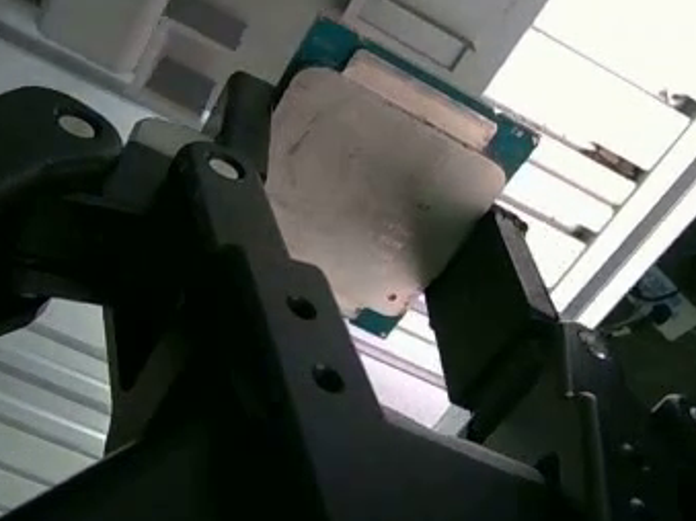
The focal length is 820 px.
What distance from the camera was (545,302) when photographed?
13.6cm

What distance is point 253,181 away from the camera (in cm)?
11.2

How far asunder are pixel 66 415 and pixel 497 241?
409mm

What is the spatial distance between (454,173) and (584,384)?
4.9cm

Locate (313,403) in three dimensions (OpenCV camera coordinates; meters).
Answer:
(-0.003, 0.013, 0.076)

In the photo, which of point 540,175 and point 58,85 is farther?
point 540,175

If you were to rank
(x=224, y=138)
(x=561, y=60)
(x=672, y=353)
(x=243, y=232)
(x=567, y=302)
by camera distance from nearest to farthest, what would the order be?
(x=243, y=232) < (x=224, y=138) < (x=561, y=60) < (x=567, y=302) < (x=672, y=353)

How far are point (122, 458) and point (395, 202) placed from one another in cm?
8.6

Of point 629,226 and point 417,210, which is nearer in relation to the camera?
point 417,210

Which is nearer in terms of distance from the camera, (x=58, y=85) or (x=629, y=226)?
(x=58, y=85)

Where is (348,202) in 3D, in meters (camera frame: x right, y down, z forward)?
(0.000, -0.011, 0.149)

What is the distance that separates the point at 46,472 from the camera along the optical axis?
20.40 inches

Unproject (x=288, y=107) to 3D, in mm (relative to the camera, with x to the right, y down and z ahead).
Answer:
(-10, -26, 138)

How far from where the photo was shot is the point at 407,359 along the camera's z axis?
1.524 feet

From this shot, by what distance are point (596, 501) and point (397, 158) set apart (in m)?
0.073

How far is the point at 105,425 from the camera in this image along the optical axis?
49.7 centimetres

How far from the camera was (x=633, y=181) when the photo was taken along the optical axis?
15.87 inches

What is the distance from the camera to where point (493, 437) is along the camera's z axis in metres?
0.124

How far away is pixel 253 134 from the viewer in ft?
0.432

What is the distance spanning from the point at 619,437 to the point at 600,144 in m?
0.314

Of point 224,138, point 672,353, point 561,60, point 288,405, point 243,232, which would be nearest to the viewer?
point 288,405

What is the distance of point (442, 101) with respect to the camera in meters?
0.140

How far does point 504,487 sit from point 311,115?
73 millimetres
